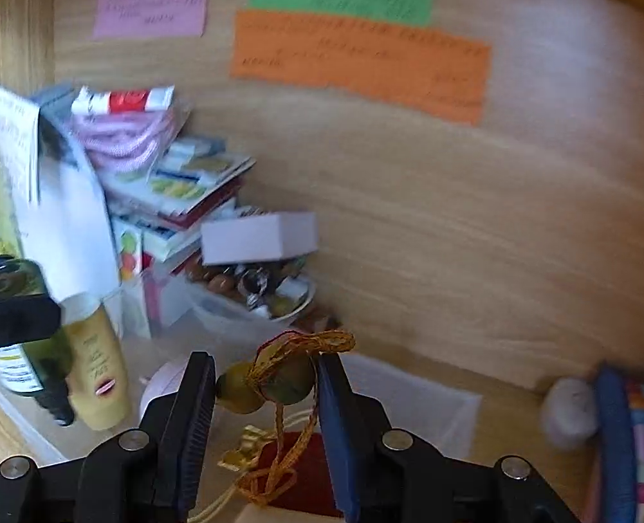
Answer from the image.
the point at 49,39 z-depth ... 0.34 m
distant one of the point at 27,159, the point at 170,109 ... the point at 170,109
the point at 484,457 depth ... 0.27 m
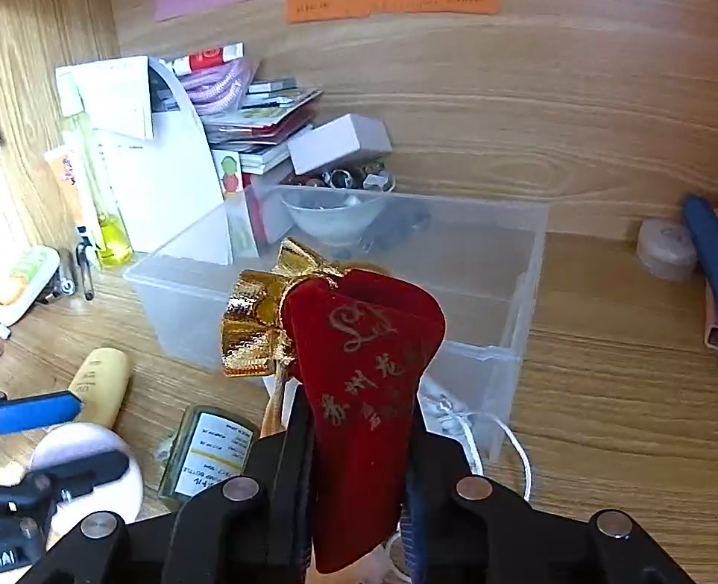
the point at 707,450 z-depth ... 0.20 m
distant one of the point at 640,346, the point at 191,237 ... the point at 191,237
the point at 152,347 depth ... 0.34 m
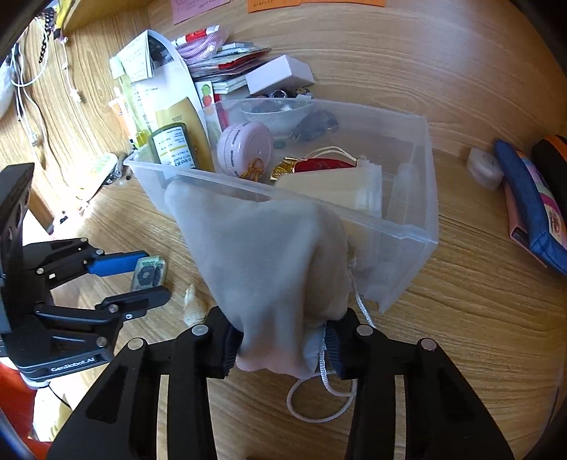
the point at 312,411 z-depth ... 0.09 m
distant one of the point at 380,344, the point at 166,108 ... the point at 166,108
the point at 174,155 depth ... 0.16 m
